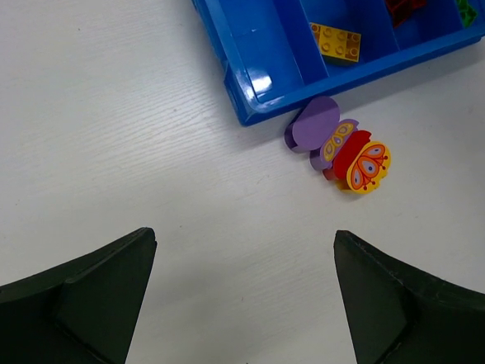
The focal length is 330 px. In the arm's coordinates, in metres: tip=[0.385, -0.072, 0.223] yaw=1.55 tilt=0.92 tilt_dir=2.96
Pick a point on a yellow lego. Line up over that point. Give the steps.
Yellow lego: at (338, 44)
Going straight down, the gripper lands at: (210, 218)
Error right in the picture ≈ 0.138 m
Error up in the picture ≈ 0.195 m
Picture right, in the arm's axes = (cos(yaw), sin(yaw)) = (cos(1.55), sin(1.55)) = (0.021, 1.000)
Picture up, in the arm's axes = (-sin(yaw), cos(yaw)) = (-1.000, 0.021)
Move = error right × picture right + error up × picture up = 0.138 × (0.021, 1.000) + 0.195 × (-1.000, 0.021) = (-0.192, 0.142) m
New position = tip + move = (0.385, -0.072) + (-0.192, 0.142) = (0.193, 0.070) m
Distance to move = √((-0.192)² + 0.142²) = 0.239 m
Lined up already (within 0.02 m)? 0.239 ≥ 0.02, so no
